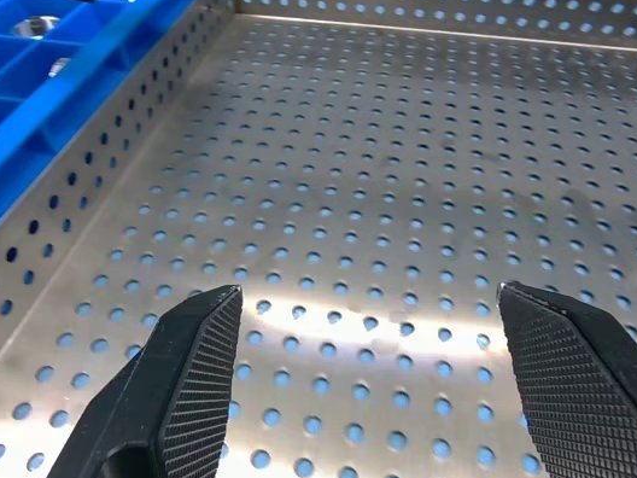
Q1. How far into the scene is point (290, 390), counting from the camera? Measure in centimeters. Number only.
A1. 19

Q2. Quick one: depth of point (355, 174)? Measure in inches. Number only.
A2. 11

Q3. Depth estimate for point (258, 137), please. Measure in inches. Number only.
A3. 12

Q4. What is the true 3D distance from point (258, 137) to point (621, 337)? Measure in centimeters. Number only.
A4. 25

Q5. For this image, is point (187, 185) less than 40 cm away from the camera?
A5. Yes

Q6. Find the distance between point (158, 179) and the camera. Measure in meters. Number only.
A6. 0.27

